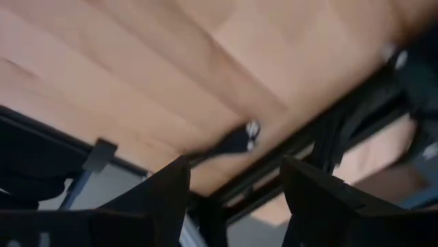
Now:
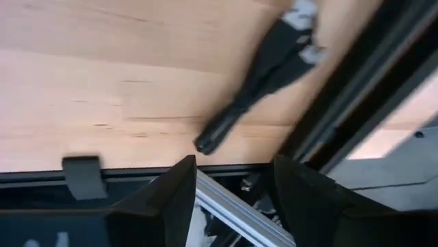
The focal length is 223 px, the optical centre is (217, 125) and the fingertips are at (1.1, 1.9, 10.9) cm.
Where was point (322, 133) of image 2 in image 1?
[244, 188]
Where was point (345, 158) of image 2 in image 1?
[250, 213]
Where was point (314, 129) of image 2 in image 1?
[241, 183]
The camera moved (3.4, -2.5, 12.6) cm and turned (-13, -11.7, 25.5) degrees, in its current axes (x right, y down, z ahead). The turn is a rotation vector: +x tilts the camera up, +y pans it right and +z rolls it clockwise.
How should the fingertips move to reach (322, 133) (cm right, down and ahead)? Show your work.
Match in image 1: (244, 188)
Lens distortion: small
Without the rotation = (244, 188) rotated by (13, 11.7, -25.5) degrees = (304, 111)
Parallax in y = 111 − 133 = -22 px
Pixels from centre = 111 − 125 = -14 px
Depth = (focal length × move down − pixels from centre × move ahead) ÷ parallax = (223 × (-2.5) − (-14) × 12.6) ÷ (-22) = (-557.5 − (-176.4)) ÷ (-22) = -381.1 ÷ (-22) = 17.3 cm
Right of the camera = (x − centre x) × depth ÷ focal length = (322 − 217) × 17.3 ÷ 223 = 8.1 cm
Down from the camera = (y − centre y) × depth ÷ focal length = (133 − 125) × 17.3 ÷ 223 = 0.6 cm
Offset = (right, down, depth) − fingertips = (8.1, 0.6, 17.3) − (1.1, 1.9, 10.9) = (7.0, -1.3, 6.4) cm
Between the fingers? no
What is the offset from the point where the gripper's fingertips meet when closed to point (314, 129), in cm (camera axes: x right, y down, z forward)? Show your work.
Match in image 1: (241, 183)
Lens distortion: small
Without the rotation = (241, 183) rotated by (13, 11.7, -25.5) degrees = (299, 108)
Parallax in y = 108 − 129 = -21 px
Pixels from centre = 108 − 125 = -17 px
Depth = (focal length × move down − pixels from centre × move ahead) ÷ parallax = (223 × (-2.5) − (-17) × 12.6) ÷ (-21) = (-557.5 − (-214.2)) ÷ (-21) = -343.3 ÷ (-21) = 16.3 cm
Right of the camera = (x − centre x) × depth ÷ focal length = (314 − 217) × 16.3 ÷ 223 = 7.1 cm
Down from the camera = (y − centre y) × depth ÷ focal length = (129 − 125) × 16.3 ÷ 223 = 0.3 cm
Offset = (right, down, depth) − fingertips = (7.1, 0.3, 16.3) − (1.1, 1.9, 10.9) = (6.0, -1.6, 5.4) cm
Between the fingers? no
